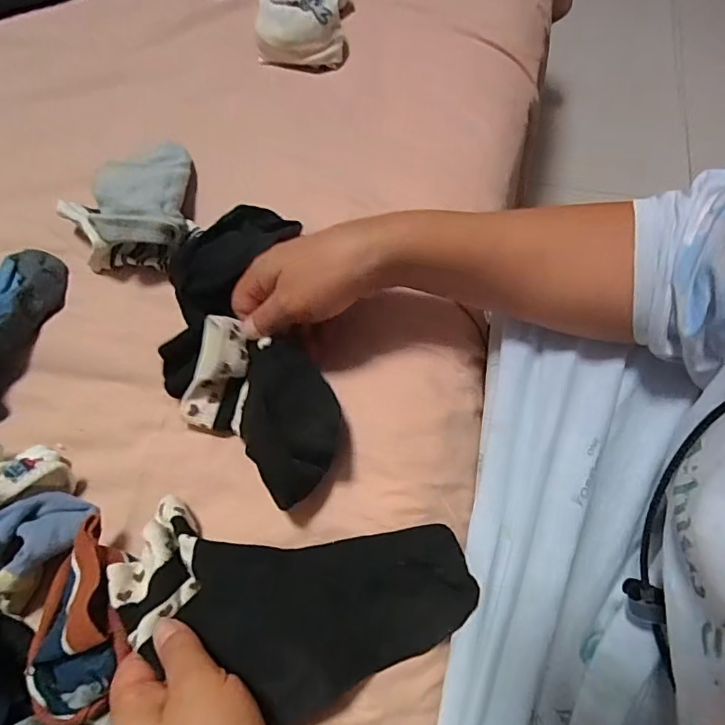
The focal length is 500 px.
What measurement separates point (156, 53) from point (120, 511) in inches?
17.29

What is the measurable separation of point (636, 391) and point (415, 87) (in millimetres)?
342

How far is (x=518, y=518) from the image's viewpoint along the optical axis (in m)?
0.34

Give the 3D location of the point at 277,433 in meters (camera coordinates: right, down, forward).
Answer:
(-0.051, 0.044, 0.305)

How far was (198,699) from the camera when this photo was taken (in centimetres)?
22.5

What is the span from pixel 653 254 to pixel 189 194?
1.151 feet

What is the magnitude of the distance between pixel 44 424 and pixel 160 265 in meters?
0.14

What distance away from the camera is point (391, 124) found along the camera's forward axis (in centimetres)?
46.4

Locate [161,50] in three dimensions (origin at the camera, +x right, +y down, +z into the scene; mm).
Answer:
(-195, -304, 516)

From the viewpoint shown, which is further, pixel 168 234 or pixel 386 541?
pixel 168 234

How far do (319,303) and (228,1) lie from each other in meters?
0.39

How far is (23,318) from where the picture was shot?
378 millimetres

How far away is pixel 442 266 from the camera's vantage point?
12.52 inches

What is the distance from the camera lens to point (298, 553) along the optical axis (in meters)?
0.30

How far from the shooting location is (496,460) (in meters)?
0.35

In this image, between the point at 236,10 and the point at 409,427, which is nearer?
the point at 409,427

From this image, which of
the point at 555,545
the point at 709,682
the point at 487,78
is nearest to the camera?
the point at 709,682

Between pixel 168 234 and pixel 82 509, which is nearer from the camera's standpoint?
pixel 82 509

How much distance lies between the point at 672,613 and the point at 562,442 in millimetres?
122

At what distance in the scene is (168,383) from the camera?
0.36m

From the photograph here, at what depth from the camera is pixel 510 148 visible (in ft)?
1.59

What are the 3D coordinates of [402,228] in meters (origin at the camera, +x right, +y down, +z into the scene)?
(0.025, -0.083, 0.313)

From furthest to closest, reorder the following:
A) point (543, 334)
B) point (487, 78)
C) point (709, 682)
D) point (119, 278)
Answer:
point (487, 78) > point (119, 278) > point (543, 334) > point (709, 682)
